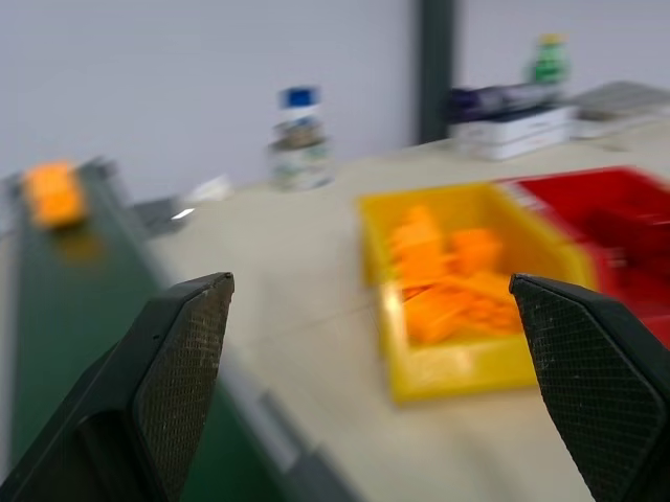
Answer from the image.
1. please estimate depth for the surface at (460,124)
0.623 m
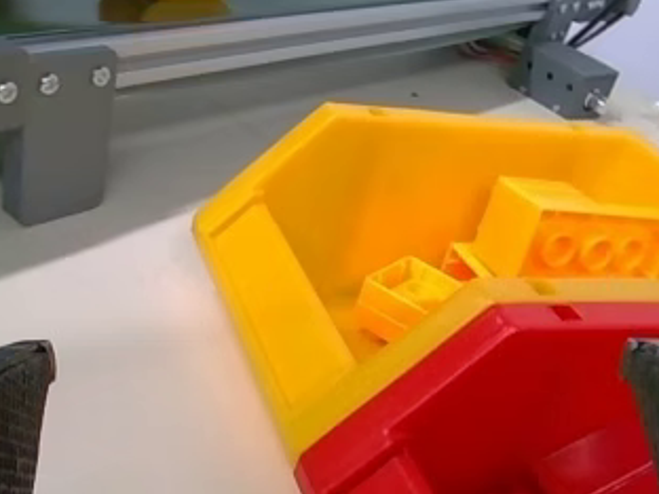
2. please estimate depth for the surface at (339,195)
0.301 m
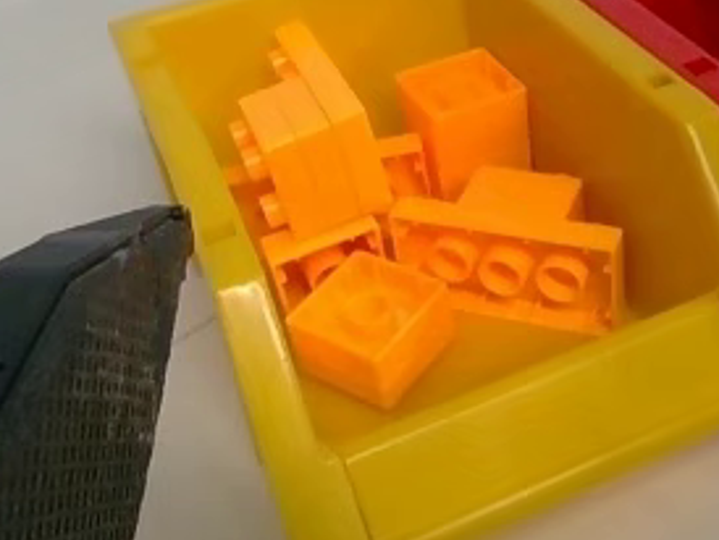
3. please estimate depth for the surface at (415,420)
0.211 m
